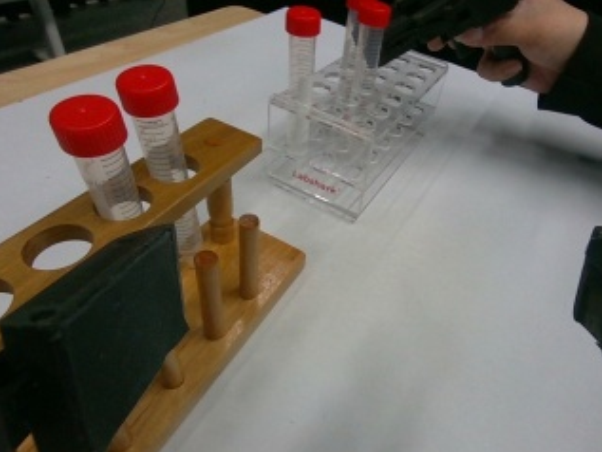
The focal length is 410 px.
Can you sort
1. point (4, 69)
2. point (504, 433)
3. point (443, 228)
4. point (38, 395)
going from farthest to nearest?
point (4, 69), point (443, 228), point (504, 433), point (38, 395)

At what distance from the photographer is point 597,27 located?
0.982ft

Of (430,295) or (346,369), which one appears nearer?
(346,369)

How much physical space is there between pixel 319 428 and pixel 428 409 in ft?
0.186

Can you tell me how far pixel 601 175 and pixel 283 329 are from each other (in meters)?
0.343

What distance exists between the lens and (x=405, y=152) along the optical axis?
1.225 ft

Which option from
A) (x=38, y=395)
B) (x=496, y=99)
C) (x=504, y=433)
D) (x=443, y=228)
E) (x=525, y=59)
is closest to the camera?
(x=38, y=395)

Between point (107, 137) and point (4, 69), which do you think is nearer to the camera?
point (107, 137)

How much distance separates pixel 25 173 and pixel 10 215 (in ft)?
0.147

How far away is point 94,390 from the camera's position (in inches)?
2.55

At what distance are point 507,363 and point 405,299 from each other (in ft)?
0.227

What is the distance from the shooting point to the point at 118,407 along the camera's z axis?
7.1 cm

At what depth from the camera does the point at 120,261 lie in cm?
7.2

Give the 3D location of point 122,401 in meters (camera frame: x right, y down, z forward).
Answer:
(-0.030, 0.029, 0.072)

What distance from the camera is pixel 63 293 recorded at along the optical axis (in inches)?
2.53

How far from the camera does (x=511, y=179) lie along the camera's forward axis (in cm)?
35.5

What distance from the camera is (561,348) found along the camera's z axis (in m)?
0.234

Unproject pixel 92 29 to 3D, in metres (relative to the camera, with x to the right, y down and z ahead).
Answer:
(-0.951, -0.902, 1.980)

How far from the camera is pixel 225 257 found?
252mm

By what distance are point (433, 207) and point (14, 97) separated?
41.1 centimetres

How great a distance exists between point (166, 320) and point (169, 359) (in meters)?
0.104

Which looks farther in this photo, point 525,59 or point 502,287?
point 525,59

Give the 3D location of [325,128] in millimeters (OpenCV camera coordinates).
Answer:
(17, -66, 278)
